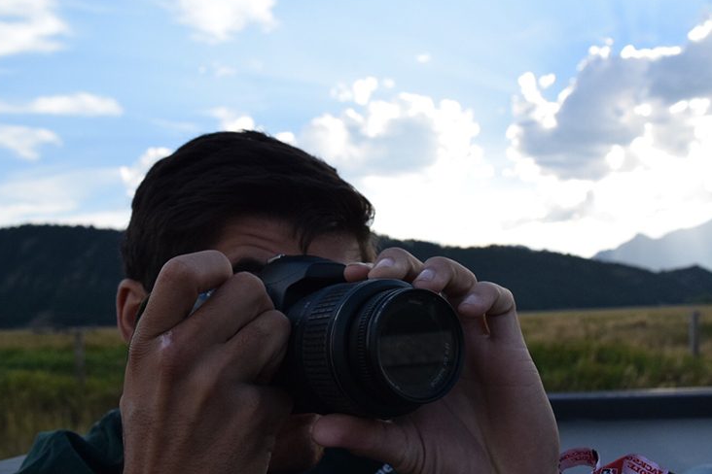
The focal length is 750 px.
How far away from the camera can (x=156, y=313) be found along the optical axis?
3.79ft

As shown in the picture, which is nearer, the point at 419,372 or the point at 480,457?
the point at 419,372

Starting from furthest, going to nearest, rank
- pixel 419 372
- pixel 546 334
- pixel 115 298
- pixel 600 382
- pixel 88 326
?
pixel 88 326 → pixel 546 334 → pixel 600 382 → pixel 115 298 → pixel 419 372

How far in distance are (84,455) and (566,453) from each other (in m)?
1.06

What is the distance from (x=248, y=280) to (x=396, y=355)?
0.29 meters

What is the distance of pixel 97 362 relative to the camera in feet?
55.0

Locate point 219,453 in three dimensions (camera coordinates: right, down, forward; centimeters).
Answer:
(-20, 32, 113)

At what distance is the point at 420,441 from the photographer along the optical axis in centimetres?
147

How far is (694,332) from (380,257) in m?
12.7

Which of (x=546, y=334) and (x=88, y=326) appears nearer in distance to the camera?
(x=546, y=334)

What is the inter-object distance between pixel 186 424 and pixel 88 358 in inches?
710

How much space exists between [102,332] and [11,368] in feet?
54.0

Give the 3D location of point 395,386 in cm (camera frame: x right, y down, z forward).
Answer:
(6, 22, 111)

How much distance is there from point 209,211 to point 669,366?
7.51 metres

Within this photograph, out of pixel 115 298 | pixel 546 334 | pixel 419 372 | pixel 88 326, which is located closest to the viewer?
pixel 419 372

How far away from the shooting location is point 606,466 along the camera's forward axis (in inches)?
61.8

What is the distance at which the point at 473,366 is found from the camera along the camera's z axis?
1.67m

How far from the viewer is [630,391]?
3266 millimetres

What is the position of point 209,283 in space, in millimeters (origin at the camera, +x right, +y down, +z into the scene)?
(-235, 74, 1212)

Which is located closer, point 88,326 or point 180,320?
point 180,320

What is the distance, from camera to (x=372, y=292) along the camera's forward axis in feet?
3.93

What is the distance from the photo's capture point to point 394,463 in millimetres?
1402

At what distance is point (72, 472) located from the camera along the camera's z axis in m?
1.32
